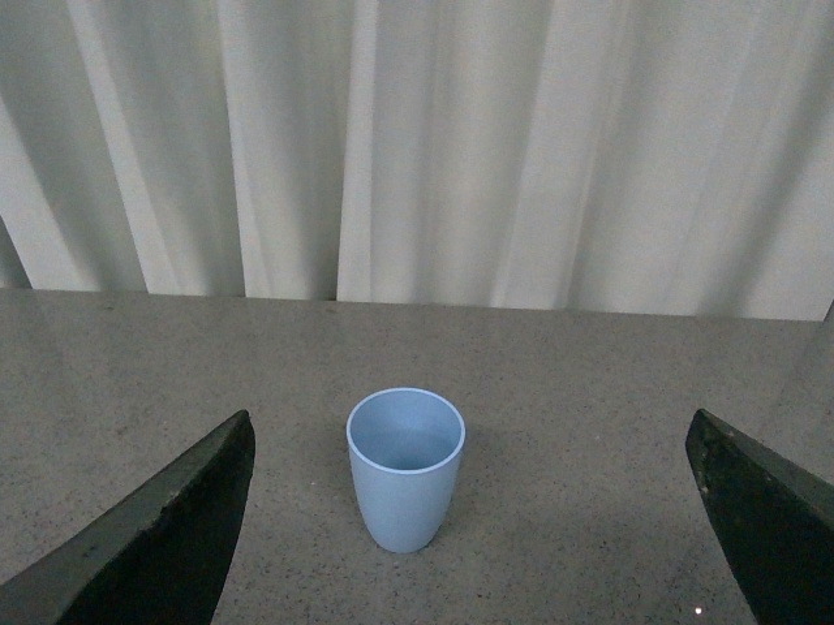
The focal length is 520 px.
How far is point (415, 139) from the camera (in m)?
0.569
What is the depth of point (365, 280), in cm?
66.6
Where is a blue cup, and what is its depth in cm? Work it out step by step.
Location: (407, 432)
Edge pixels: (405, 388), (405, 552)
Size in the image = 552 - 388 = 164 px
True size ≈ 11.6 cm
Distance from the camera = focal length · true size / size in the image = 520 · 11.6 / 164 = 36.8 cm
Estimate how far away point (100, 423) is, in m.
0.485
